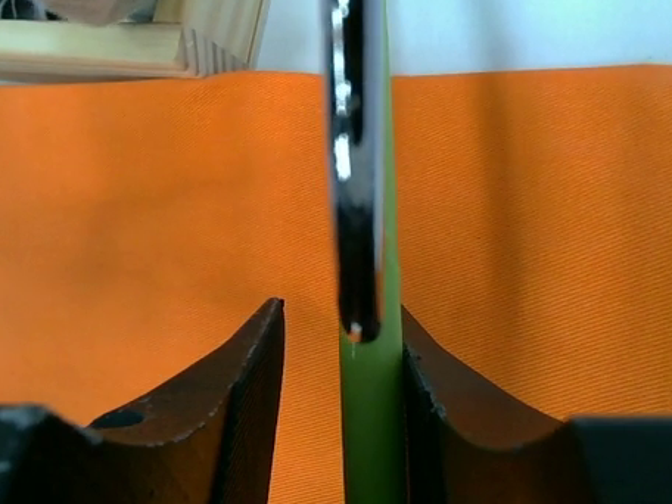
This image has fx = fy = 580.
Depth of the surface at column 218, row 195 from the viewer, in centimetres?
23.9 centimetres

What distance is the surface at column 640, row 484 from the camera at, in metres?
0.034 metres

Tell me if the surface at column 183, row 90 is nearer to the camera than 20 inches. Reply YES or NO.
YES

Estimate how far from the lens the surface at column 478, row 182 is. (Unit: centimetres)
19.3 centimetres

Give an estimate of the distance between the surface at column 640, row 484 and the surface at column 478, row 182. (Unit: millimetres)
166 millimetres

